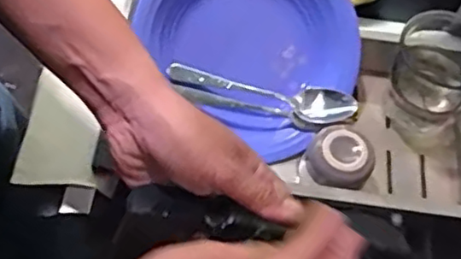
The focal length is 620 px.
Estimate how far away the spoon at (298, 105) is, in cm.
61.0
